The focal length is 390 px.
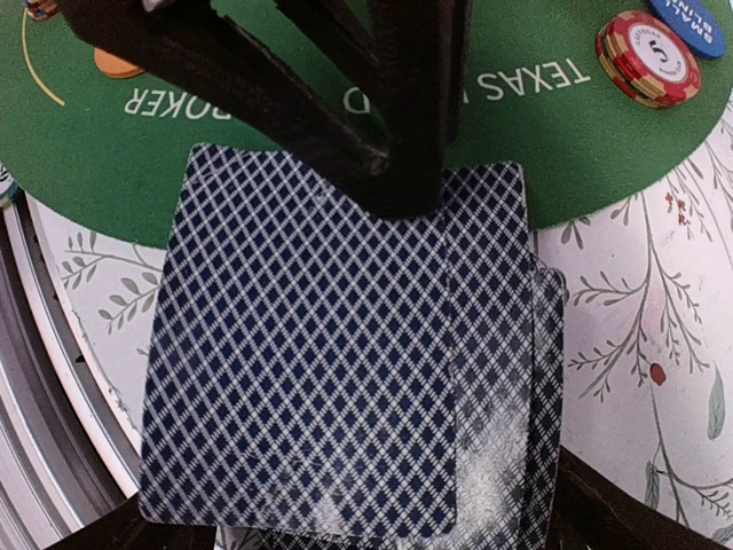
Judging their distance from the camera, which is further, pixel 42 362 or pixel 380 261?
pixel 42 362

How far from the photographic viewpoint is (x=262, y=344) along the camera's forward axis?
7.1 cm

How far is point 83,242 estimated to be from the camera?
109 millimetres

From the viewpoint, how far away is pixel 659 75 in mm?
96

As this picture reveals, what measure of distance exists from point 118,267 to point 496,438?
115mm

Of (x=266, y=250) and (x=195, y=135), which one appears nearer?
(x=266, y=250)

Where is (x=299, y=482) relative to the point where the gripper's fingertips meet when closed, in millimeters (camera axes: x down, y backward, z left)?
(-15, 31, 14)

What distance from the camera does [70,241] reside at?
10.9cm

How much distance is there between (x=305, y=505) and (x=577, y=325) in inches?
3.36

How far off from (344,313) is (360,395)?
1.6 cm

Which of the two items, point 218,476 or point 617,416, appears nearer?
point 218,476

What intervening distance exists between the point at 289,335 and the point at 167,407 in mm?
28

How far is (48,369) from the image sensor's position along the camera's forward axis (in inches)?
4.84

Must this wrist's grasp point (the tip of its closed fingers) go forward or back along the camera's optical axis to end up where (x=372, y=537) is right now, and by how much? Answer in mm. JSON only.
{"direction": "back", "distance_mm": 30}

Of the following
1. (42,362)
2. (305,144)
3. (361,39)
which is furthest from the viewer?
(42,362)

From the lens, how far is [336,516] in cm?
6.1

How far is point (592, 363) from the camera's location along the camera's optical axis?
0.323ft

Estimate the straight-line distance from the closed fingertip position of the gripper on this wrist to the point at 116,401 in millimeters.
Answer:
81

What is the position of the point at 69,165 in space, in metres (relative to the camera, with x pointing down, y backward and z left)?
(-0.039, -0.111, 0.110)

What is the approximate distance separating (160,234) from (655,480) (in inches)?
6.91

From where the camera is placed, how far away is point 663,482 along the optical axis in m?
0.091

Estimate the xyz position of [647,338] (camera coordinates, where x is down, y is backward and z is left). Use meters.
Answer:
(0.020, -0.099, -0.086)

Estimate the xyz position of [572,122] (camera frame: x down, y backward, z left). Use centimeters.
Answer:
(-4.8, -10.7, -6.5)

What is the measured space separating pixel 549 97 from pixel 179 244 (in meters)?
0.116

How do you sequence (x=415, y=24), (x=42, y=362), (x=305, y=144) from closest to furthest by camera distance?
(x=415, y=24) → (x=305, y=144) → (x=42, y=362)

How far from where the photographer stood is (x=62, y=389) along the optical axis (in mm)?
122

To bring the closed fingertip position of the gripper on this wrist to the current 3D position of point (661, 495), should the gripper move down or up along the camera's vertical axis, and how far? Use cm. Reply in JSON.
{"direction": "down", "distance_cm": 2.2}
